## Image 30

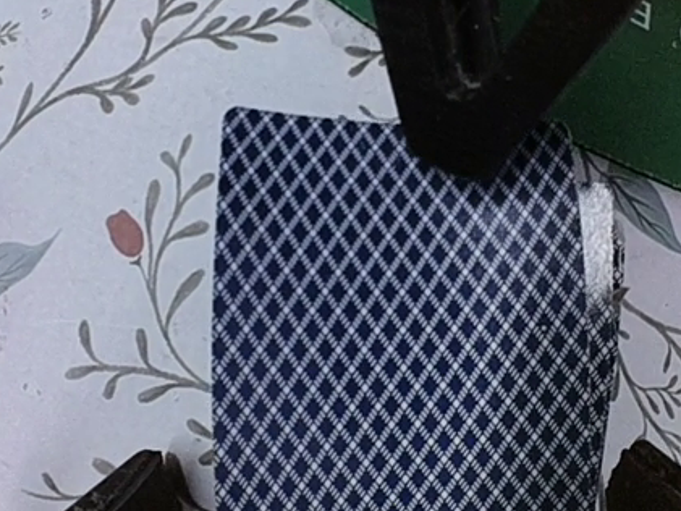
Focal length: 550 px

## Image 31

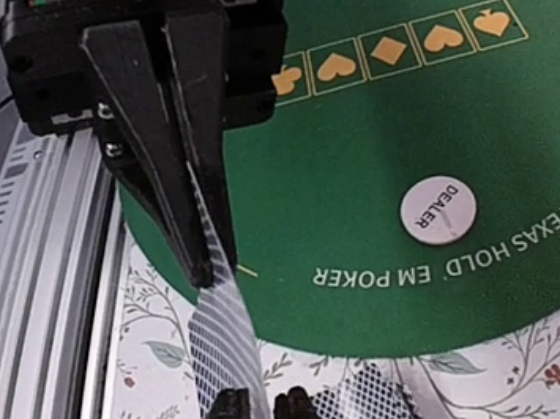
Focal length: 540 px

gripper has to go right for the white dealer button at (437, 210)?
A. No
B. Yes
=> B.
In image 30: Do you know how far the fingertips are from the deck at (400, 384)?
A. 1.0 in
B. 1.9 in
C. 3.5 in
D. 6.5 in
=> A.
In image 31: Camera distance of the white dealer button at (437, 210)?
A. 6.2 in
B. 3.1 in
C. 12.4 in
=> C.
